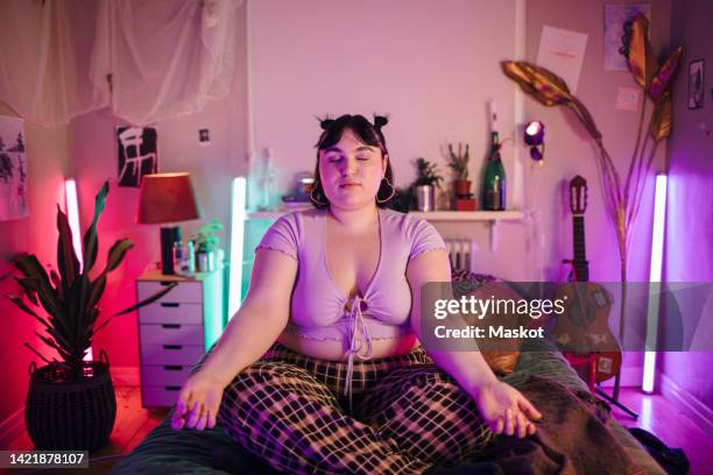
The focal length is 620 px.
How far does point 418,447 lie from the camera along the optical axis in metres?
1.42

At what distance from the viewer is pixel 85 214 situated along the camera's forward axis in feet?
10.9

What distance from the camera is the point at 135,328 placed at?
3.38m

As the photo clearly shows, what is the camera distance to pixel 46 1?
2838 mm

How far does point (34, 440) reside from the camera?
2482mm

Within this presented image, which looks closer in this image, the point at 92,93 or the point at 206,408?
the point at 206,408

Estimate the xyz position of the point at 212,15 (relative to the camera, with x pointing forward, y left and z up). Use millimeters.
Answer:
(3000, 698, 1077)

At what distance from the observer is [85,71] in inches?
125

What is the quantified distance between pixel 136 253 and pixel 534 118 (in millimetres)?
2229

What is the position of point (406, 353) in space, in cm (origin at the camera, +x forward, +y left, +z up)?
(175, -14, -33)

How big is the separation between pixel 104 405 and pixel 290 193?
1.36 metres

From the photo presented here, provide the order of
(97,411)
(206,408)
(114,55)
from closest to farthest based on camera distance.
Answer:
(206,408), (97,411), (114,55)

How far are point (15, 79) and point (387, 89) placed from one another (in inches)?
67.5

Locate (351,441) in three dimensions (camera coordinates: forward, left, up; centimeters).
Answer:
(136, 1, -45)

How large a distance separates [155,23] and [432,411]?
2.49 metres

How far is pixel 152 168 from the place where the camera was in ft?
10.6

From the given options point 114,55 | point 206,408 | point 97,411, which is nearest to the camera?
point 206,408

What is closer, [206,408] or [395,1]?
[206,408]

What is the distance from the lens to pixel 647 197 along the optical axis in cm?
322

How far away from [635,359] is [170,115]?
2.78m

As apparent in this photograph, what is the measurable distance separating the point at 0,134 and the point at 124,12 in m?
0.87

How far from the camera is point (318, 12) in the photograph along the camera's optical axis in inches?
124
